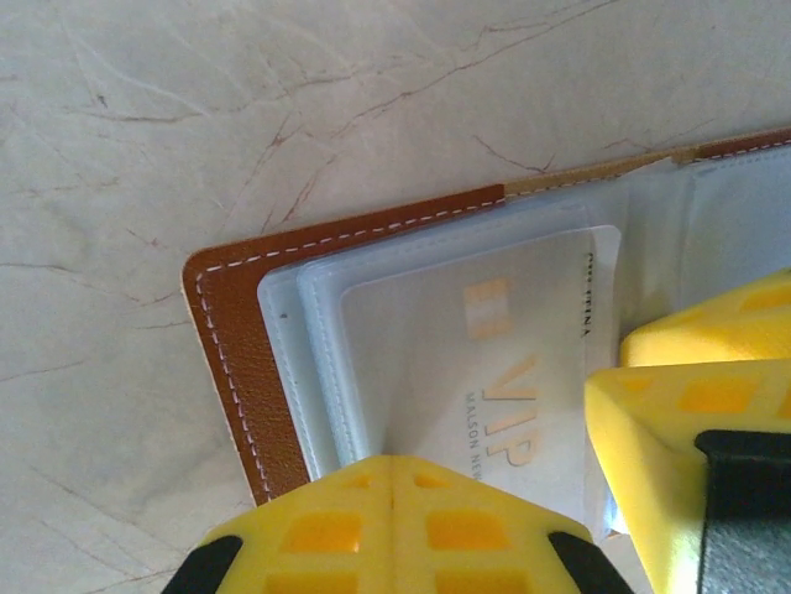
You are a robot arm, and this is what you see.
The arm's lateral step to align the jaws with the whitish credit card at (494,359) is 2cm to the right.
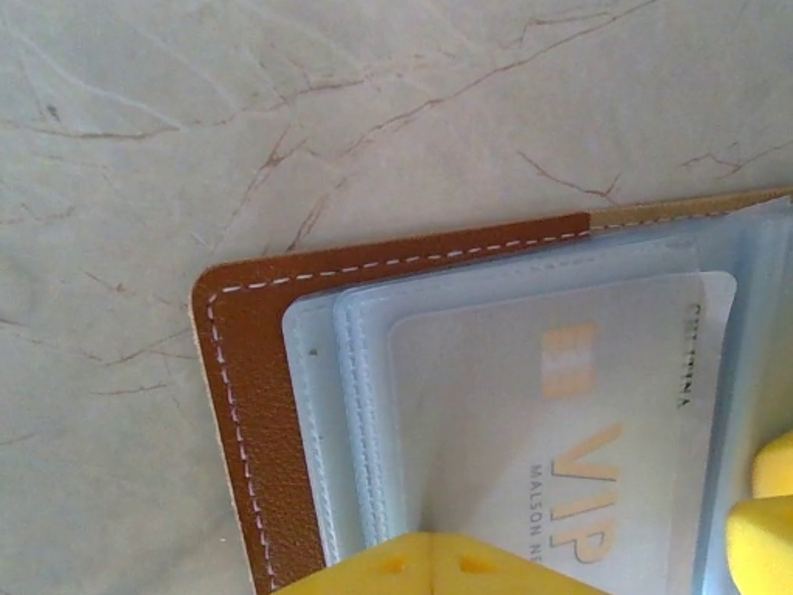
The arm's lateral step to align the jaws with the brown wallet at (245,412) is 3cm to the left.
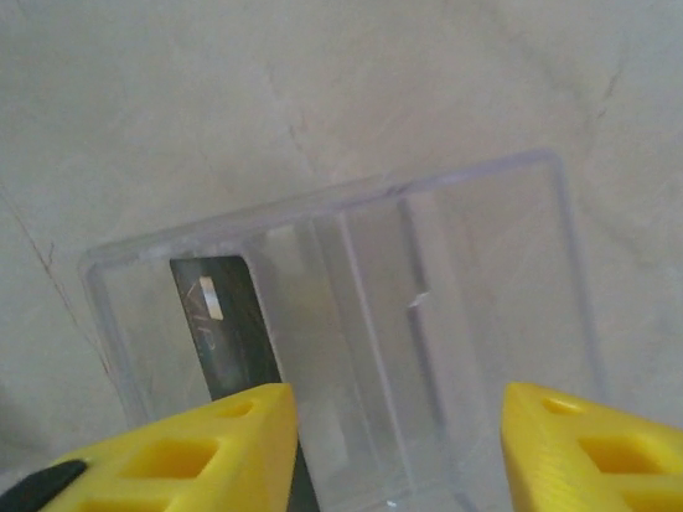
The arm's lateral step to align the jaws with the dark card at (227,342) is 5cm to the left.
